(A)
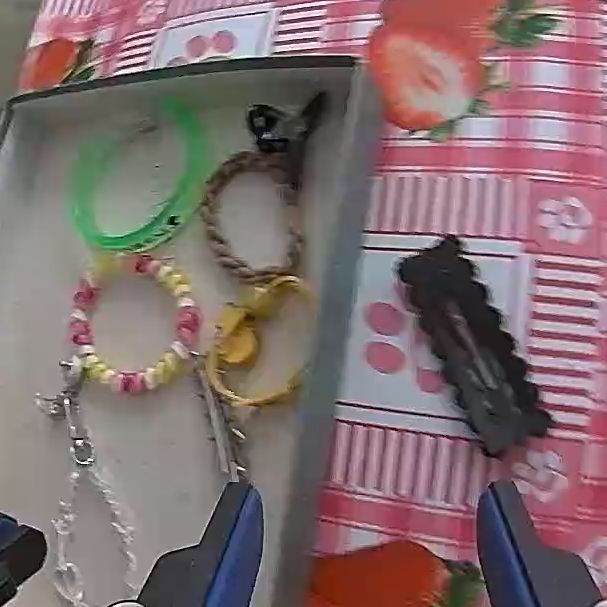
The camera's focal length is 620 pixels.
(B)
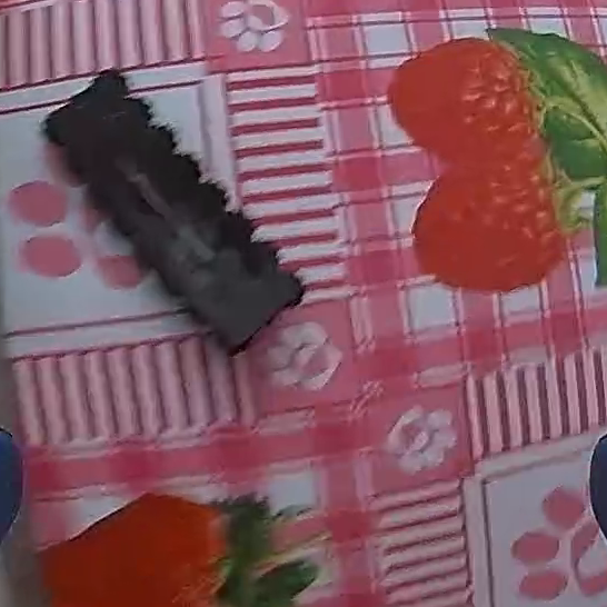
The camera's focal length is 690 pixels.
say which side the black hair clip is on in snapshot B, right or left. Left
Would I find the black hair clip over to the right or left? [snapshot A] Right
